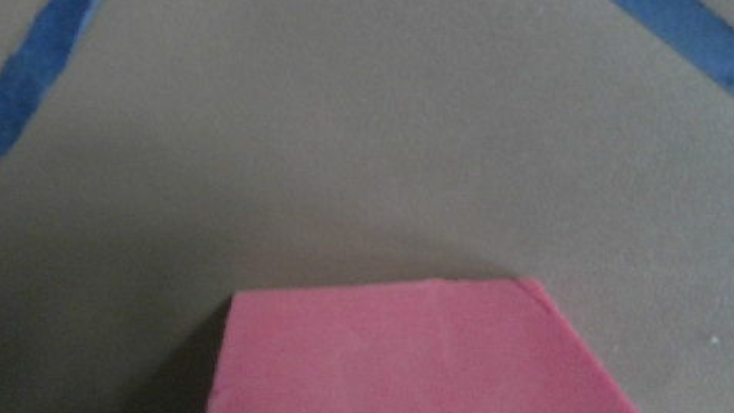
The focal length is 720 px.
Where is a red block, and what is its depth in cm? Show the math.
Location: (433, 392)
Endpoints: (211, 388), (619, 388)
Span in pixels = 619 − 211 = 408 px
Real span ≈ 6.2 cm
Distance from the camera = focal length × real span ÷ span in pixels = 720 × 6.2 ÷ 408 = 10.9 cm
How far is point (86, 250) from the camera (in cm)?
14.6
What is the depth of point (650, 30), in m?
0.14
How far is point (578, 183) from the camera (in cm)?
14.4
